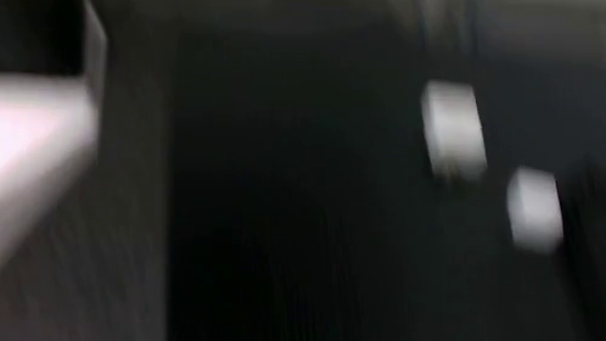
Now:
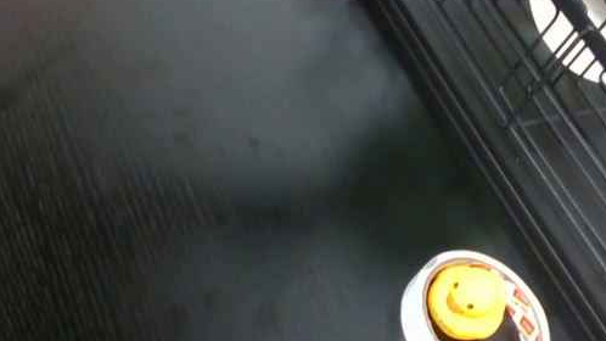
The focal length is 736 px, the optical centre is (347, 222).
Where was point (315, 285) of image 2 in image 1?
out of view
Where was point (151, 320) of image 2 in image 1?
out of view
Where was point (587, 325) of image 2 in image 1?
out of view
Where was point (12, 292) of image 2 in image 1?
out of view
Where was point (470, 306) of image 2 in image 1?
out of view
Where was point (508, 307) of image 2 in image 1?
out of view
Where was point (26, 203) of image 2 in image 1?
out of view
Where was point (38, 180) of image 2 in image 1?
out of view
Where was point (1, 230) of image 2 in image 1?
out of view
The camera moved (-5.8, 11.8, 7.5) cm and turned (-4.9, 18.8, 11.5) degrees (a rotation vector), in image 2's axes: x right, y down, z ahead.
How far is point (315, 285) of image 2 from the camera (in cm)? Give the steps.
Same point in image 1: out of view, so can't triangulate
Estimated depth ≈ 43.4 cm
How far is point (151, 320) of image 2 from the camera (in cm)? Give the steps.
Same point in image 1: out of view, so can't triangulate
Estimated depth ≈ 38.1 cm
